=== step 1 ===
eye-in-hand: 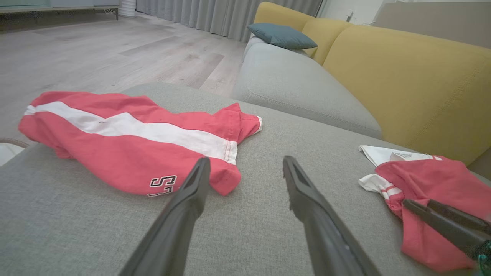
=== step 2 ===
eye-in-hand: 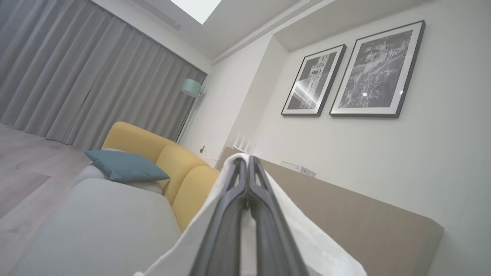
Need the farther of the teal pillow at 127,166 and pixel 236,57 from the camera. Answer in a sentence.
Of the teal pillow at 127,166 and pixel 236,57, the more distant from the viewpoint is pixel 236,57.
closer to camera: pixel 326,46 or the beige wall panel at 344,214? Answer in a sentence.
Comparing pixel 326,46 with the beige wall panel at 344,214, the nearer to the camera is the beige wall panel at 344,214.
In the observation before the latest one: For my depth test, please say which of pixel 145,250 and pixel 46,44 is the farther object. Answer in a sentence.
Between pixel 46,44 and pixel 145,250, the one that lies farther from the camera is pixel 46,44.
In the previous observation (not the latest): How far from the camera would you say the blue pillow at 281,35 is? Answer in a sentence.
The blue pillow at 281,35 lies at roughly 1.526 meters from the camera.
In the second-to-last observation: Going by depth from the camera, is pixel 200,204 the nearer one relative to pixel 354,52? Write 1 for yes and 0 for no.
1
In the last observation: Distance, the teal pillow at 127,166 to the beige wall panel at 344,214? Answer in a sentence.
The distance separating the teal pillow at 127,166 and the beige wall panel at 344,214 is roughly 1.437 meters.
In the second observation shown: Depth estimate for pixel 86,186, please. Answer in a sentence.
From the lens, pixel 86,186 is about 1.008 meters away.
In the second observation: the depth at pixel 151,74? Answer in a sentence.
The range from the camera to pixel 151,74 is 3.198 meters.
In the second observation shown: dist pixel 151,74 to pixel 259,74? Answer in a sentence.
The real-world distance between pixel 151,74 and pixel 259,74 is approximately 2.211 meters.
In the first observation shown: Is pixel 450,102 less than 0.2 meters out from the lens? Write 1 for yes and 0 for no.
0
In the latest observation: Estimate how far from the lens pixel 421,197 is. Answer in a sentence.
Pixel 421,197 sits 0.777 meters from the camera.
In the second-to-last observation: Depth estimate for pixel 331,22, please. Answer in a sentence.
From the lens, pixel 331,22 is about 1.634 meters away.
